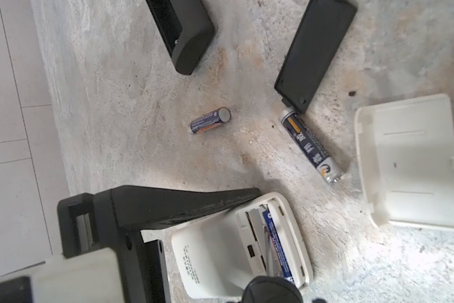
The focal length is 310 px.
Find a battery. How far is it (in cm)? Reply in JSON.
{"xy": [294, 125], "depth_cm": 15.8}
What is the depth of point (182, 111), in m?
0.250
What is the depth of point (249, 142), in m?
0.196
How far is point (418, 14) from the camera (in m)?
0.114
